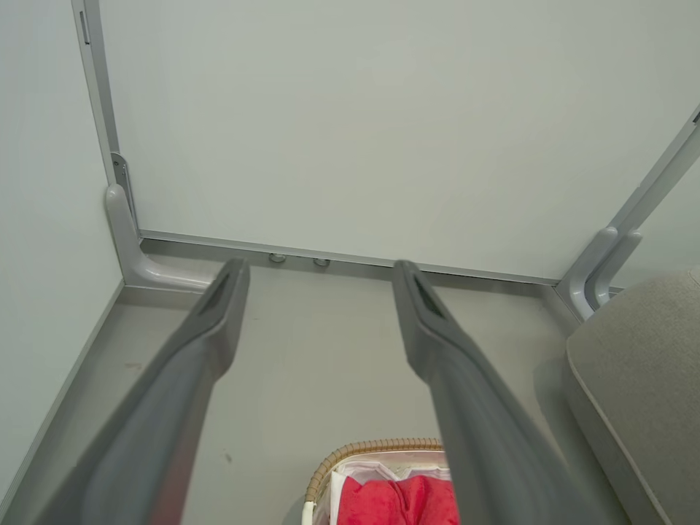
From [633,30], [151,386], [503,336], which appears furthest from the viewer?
[503,336]

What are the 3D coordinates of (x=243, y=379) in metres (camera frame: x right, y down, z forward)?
(-0.173, 0.192, 0.575)

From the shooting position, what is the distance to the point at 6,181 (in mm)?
271

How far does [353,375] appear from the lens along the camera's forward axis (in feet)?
2.082

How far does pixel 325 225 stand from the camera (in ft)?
2.278

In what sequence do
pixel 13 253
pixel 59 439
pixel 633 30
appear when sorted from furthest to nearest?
pixel 633 30
pixel 59 439
pixel 13 253

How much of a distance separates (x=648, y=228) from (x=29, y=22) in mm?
1067

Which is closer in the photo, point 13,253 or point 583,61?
point 13,253

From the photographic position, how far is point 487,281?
93.3 centimetres

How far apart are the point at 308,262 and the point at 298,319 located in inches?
6.85

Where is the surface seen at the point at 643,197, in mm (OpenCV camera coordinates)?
(579, -128, 741)

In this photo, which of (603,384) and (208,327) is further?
(603,384)

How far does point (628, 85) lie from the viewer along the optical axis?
1.913 feet

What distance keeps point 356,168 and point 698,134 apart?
615mm

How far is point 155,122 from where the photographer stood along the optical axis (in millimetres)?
523

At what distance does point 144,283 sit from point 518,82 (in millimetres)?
674

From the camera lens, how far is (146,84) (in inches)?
19.04

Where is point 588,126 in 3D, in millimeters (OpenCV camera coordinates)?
(399, -229, 622)

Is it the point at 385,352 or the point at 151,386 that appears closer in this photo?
the point at 151,386

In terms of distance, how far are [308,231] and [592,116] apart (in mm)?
520

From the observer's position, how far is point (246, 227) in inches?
26.58

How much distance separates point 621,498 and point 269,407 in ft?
1.725

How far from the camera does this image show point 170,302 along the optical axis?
64.5 cm
